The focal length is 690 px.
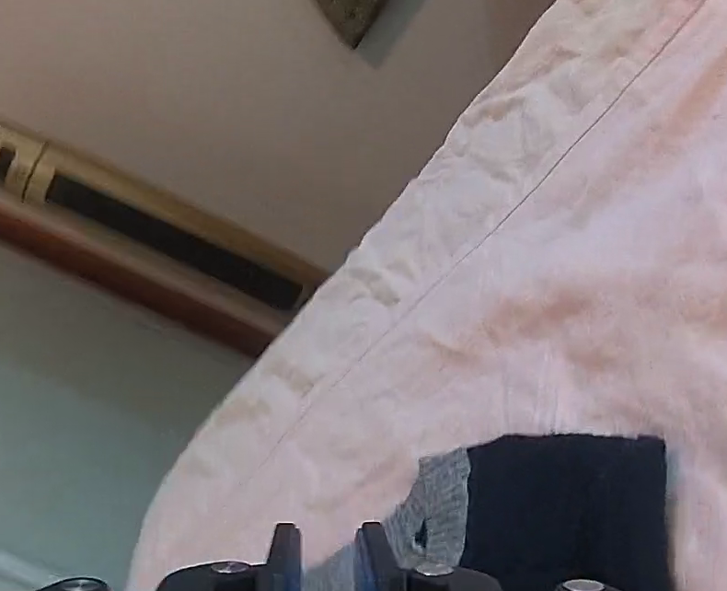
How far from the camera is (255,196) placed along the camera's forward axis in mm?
1392

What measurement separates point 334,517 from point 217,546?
209mm

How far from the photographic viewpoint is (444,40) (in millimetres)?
1183

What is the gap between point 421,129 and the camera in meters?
1.299

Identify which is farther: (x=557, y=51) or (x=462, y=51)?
(x=462, y=51)

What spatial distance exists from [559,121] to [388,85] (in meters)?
0.936

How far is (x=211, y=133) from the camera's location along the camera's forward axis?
130.6 centimetres

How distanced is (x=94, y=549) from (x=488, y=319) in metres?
0.986

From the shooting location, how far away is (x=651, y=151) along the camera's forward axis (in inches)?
10.58

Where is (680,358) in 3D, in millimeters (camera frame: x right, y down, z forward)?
(104, 18, 207)

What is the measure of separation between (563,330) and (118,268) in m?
1.393

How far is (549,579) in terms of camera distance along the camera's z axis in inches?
8.06

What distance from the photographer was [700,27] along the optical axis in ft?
0.876

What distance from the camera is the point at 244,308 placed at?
1.590 m

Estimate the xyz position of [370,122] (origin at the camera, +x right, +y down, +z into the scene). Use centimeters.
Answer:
(1.5, -33.4, 129.3)

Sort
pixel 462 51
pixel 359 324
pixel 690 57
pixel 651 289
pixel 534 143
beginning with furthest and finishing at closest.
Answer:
pixel 462 51
pixel 359 324
pixel 534 143
pixel 690 57
pixel 651 289

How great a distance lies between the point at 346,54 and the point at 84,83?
1.702 feet

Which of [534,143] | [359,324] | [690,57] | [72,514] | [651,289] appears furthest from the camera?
[72,514]

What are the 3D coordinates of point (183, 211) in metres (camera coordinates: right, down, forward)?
(-0.327, -0.159, 1.220)

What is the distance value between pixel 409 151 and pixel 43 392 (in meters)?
0.863

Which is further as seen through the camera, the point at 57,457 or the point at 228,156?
the point at 228,156

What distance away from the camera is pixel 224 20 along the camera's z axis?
1.171 metres

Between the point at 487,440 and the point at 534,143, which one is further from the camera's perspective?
the point at 534,143
